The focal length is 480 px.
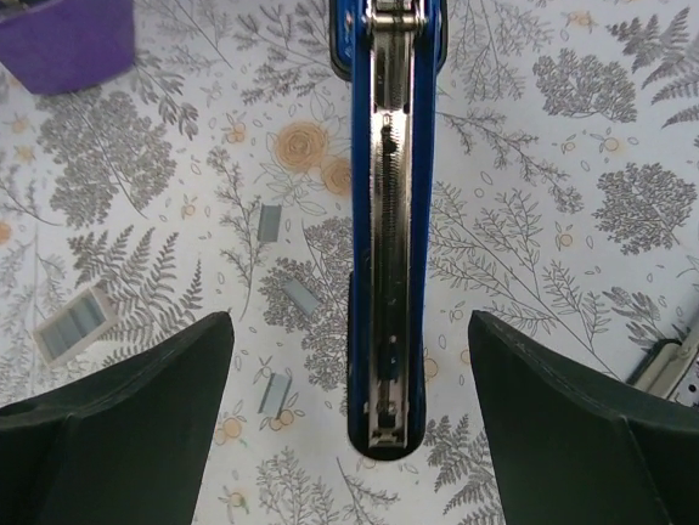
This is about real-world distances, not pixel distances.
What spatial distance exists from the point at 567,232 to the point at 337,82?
19.4cm

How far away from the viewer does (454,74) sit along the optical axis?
339mm

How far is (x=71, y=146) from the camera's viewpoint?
382 mm

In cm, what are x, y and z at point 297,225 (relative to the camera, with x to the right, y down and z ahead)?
(-3.6, -2.6, 33.2)

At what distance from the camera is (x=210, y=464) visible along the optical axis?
0.305 m

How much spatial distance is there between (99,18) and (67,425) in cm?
38.2

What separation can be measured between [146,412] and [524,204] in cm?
27.5

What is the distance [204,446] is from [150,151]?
0.989 feet

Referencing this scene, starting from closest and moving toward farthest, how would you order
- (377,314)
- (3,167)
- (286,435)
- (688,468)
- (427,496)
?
1. (688,468)
2. (377,314)
3. (427,496)
4. (286,435)
5. (3,167)

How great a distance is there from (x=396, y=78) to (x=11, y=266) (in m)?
0.363

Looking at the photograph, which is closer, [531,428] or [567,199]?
[531,428]

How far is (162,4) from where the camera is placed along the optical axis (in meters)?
0.400

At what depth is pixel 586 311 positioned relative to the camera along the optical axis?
0.287 metres

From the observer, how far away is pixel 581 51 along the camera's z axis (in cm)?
32.6

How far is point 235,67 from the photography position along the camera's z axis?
372mm

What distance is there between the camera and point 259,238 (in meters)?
0.332

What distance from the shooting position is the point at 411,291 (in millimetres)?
143

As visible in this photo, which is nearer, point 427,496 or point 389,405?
point 389,405

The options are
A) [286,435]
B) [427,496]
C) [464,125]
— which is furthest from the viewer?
[464,125]

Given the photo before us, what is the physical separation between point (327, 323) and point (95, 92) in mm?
275

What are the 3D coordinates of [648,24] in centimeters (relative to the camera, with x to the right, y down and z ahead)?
(20.6, -16.4, 32.3)

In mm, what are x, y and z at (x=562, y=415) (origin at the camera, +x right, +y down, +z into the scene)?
(37, 27, 82)
